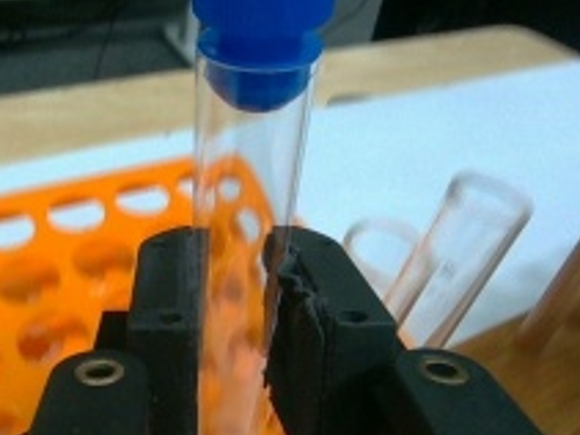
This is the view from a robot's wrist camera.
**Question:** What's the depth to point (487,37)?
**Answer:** 0.562 meters

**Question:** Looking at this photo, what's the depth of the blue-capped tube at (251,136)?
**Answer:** 0.062 meters

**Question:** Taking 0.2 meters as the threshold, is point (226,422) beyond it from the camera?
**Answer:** no

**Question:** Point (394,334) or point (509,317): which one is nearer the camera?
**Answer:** point (394,334)

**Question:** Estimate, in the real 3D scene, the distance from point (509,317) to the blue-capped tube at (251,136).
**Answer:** 0.220 meters

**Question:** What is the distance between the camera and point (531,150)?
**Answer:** 0.372 meters

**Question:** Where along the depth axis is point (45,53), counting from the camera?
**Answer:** 1.659 meters

